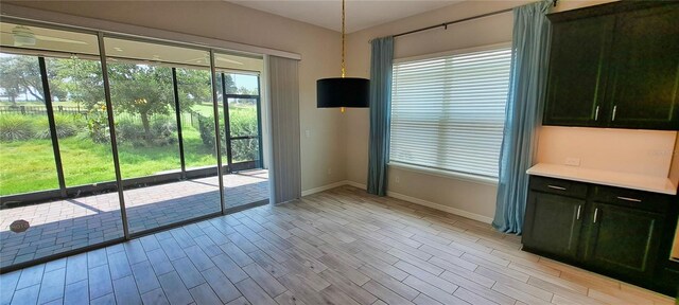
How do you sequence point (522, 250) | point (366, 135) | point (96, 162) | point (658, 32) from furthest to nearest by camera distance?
1. point (366, 135)
2. point (96, 162)
3. point (522, 250)
4. point (658, 32)

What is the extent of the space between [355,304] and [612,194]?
2512 millimetres

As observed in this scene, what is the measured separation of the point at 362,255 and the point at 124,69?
390cm

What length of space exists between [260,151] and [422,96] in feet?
12.0

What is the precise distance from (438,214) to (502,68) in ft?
7.21

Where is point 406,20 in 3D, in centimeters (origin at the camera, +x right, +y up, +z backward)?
(107, 210, -418)

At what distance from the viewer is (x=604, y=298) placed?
221cm

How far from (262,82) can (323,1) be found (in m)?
1.68

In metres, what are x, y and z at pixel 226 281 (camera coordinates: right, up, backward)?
(-1.05, -1.20, -2.45)

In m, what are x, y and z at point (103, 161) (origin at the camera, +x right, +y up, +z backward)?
(-3.28, -0.13, -3.65)

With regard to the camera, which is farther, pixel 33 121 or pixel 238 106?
pixel 238 106

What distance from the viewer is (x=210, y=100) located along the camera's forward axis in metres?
3.99

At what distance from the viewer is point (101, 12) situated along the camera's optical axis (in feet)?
8.94

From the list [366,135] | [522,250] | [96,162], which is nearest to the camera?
[522,250]

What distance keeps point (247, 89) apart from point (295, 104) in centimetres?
145

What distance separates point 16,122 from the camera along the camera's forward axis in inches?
114

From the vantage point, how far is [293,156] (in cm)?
458

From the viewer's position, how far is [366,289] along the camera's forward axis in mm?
2332

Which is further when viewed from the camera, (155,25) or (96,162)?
(96,162)

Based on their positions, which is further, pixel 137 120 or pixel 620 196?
pixel 137 120

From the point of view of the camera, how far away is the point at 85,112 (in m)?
3.41

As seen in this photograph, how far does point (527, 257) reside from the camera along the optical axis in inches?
111

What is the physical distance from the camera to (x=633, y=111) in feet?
7.83
